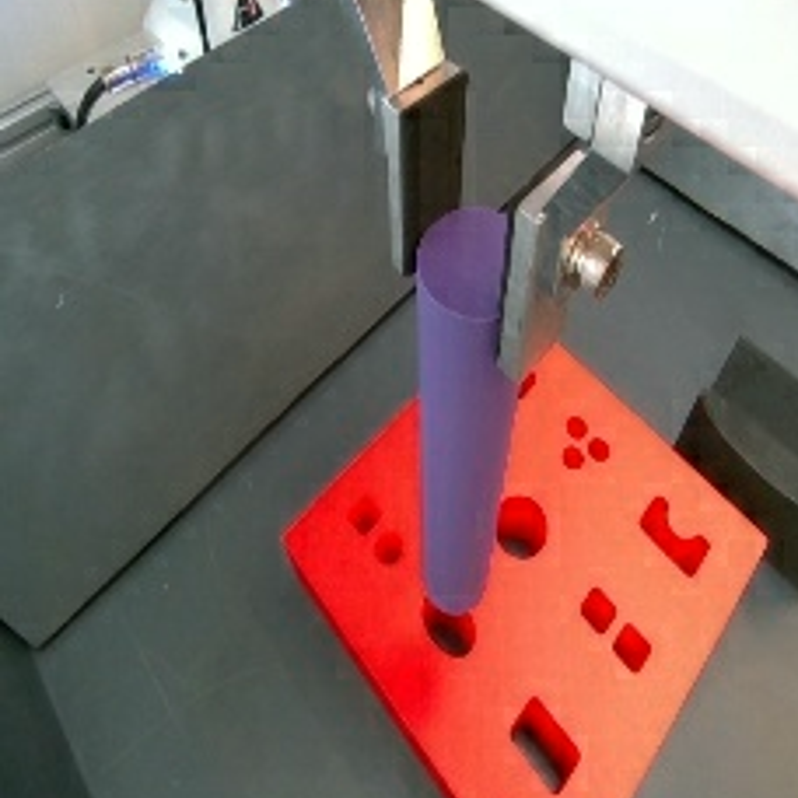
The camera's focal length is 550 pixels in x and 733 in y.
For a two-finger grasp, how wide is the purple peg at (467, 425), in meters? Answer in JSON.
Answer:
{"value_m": 0.03}
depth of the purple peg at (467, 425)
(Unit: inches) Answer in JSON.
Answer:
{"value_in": 7}
